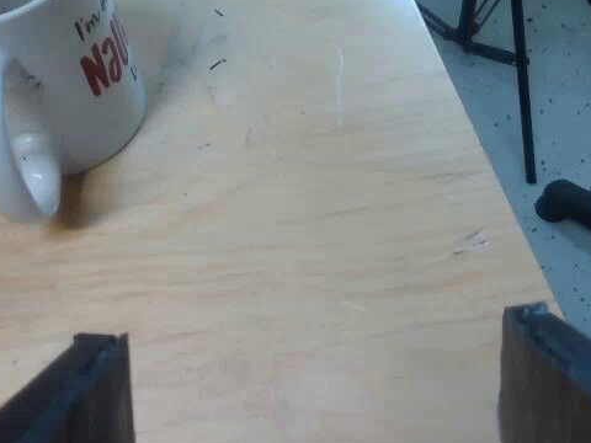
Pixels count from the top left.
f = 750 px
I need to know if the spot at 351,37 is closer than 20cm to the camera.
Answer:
no
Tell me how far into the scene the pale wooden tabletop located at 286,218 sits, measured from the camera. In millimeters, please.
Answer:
Estimated at 329mm.
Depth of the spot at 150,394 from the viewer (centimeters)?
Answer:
The spot at 150,394 sits about 29.1cm away.
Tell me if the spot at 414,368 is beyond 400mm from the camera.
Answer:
no
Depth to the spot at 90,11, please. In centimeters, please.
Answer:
29.6cm, roughly.
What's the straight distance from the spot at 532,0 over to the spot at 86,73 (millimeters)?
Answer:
Close to 1450mm.
